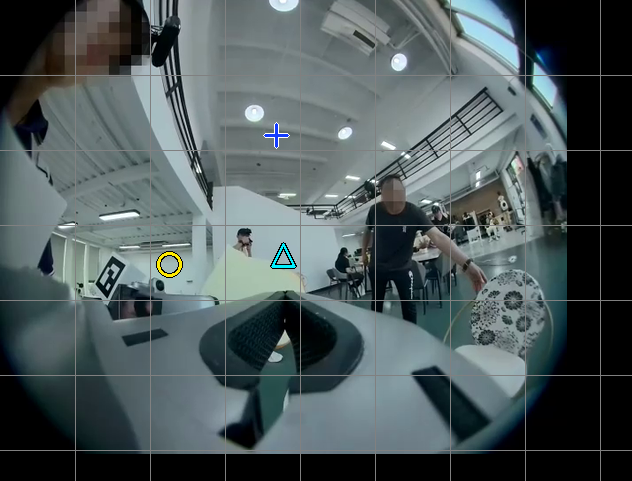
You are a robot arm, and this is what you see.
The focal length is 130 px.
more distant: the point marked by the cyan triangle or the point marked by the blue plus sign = the point marked by the blue plus sign
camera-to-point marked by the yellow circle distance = 4.7 metres
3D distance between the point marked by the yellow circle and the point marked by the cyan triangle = 5.1 metres
